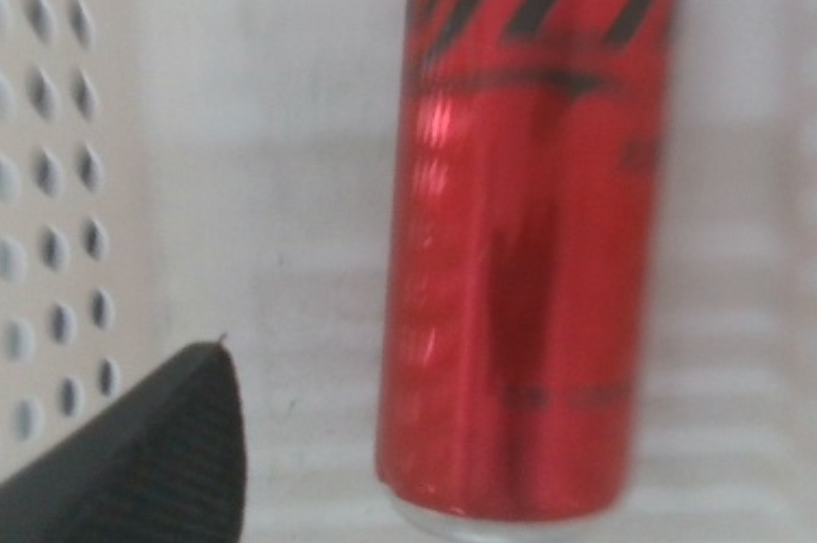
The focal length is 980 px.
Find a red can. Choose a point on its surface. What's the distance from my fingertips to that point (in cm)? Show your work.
Where the fingertips would meet: pixel (547, 400), depth ≈ 11.9 cm
Red can: pixel (529, 181), depth ≈ 18.2 cm
Forward = object depth − fingertip depth = 18.2 − 11.9 = 6.3 cm
Right of the fingertips ≈ -0.1 cm
Down from the fingertips ≈ -2.5 cm
Distance = √(forward² + right² + down²) = √(6.3² + (-0.1)² + (-2.5)²) = 6.8 cm
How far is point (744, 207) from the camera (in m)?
0.24
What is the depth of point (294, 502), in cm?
23.5
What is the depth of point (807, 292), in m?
0.25
